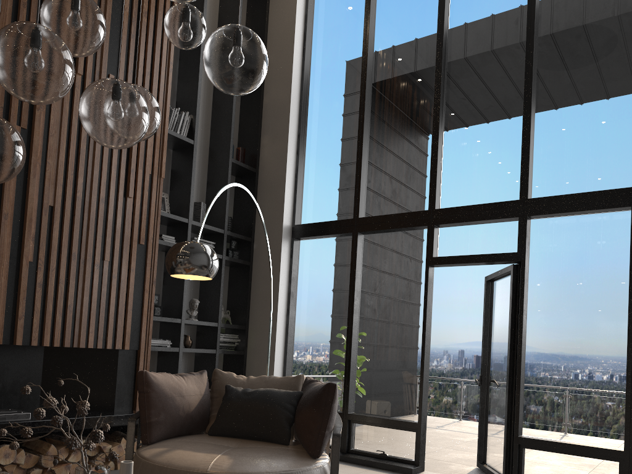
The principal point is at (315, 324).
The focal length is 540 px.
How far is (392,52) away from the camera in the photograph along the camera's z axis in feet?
18.8

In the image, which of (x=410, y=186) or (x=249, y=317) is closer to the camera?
(x=410, y=186)

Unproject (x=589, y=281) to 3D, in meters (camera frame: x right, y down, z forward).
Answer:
(2.25, -0.36, 4.46)

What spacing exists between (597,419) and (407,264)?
2.21 meters

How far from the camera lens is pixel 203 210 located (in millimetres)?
5821

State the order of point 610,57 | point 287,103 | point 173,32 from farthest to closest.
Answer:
point 287,103 > point 610,57 > point 173,32

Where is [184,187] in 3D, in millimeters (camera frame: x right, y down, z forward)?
(-1363, -1424, 5589)

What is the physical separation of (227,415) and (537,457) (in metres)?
2.63

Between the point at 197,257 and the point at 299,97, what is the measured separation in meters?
3.87

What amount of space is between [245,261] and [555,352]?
3.42 meters

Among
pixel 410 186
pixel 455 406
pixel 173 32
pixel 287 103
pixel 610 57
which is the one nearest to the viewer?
pixel 173 32

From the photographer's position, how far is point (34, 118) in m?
4.06

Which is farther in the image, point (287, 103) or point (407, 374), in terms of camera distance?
point (287, 103)

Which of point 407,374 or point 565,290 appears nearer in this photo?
point 565,290

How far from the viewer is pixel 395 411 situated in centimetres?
540

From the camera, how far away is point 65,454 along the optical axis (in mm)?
4153

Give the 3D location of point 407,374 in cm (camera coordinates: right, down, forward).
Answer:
(91, 49, 535)

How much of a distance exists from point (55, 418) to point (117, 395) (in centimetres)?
292

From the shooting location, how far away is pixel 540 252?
470 cm

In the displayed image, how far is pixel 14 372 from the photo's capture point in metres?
4.44

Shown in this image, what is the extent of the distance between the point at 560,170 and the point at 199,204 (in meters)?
3.54

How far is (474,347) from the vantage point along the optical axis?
22.6 m

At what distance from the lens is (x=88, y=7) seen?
81.1 inches
